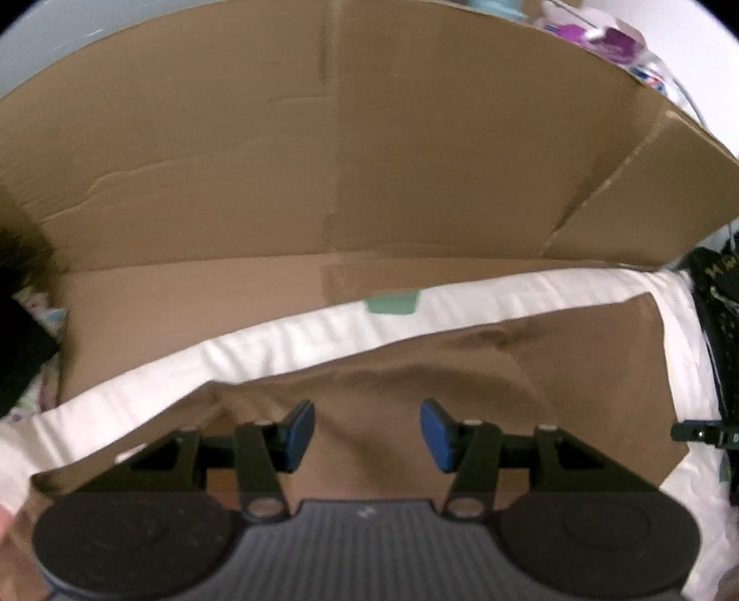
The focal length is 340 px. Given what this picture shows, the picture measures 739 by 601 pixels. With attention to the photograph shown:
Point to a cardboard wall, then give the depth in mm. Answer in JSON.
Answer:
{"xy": [370, 152], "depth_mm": 205}

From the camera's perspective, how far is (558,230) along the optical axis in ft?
0.875

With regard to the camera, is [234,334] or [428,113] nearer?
[428,113]

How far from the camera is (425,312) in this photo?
245 mm

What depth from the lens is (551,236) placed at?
27.5cm

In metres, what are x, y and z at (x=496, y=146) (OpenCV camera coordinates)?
(0.084, -0.112, 0.196)

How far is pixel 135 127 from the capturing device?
0.525 feet

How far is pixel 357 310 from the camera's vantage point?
0.243 metres

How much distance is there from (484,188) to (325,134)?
4.70 inches

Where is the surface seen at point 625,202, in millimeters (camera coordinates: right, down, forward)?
(219, -98, 222)

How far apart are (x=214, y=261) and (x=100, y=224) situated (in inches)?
4.74

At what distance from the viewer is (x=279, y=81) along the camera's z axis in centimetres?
15.4

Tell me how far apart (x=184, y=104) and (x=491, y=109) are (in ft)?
0.605

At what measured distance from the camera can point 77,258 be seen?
0.854 feet

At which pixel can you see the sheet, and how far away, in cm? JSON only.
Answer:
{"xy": [286, 338], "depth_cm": 22.9}

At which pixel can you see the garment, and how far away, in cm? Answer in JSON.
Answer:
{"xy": [530, 370], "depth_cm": 23.0}

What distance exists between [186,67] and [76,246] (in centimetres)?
23.3

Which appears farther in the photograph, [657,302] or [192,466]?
[657,302]

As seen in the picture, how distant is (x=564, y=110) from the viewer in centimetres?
16.1

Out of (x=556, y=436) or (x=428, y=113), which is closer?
(x=556, y=436)
